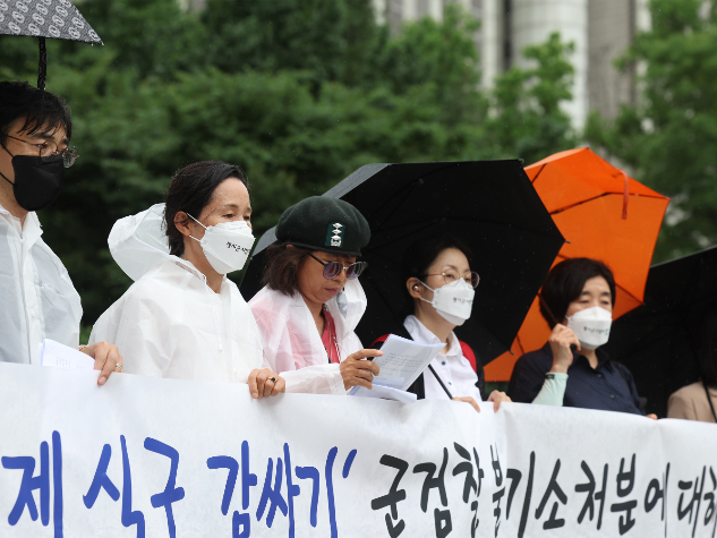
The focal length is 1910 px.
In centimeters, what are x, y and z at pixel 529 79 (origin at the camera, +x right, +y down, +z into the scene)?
(431, -477, 4803)

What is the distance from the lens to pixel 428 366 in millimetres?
7889

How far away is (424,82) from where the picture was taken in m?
39.1

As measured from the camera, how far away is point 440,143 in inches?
1290

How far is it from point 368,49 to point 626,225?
89.7 feet

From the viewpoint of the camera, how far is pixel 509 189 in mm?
8753

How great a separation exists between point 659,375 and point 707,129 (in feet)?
82.7

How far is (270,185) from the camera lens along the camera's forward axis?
27.2 m

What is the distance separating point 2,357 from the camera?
5.37 metres

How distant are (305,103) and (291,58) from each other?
4940 mm

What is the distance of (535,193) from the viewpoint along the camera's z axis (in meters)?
8.74

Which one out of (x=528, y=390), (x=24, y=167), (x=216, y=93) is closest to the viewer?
(x=24, y=167)

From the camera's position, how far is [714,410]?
1045 cm

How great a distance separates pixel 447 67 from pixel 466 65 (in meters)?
1.44

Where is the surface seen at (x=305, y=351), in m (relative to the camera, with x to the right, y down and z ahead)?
(-0.19, 0.30, 6.92)

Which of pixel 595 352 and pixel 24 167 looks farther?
pixel 595 352

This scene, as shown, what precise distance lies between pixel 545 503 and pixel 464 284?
102 centimetres

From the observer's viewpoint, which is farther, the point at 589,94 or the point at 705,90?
the point at 589,94

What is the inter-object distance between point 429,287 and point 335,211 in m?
1.34

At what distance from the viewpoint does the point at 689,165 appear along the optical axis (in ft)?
118

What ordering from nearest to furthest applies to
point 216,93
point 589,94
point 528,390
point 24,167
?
point 24,167 → point 528,390 → point 216,93 → point 589,94

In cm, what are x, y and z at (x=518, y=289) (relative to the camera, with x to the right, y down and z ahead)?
(78, 10, 930)

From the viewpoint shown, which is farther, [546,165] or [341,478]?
[546,165]
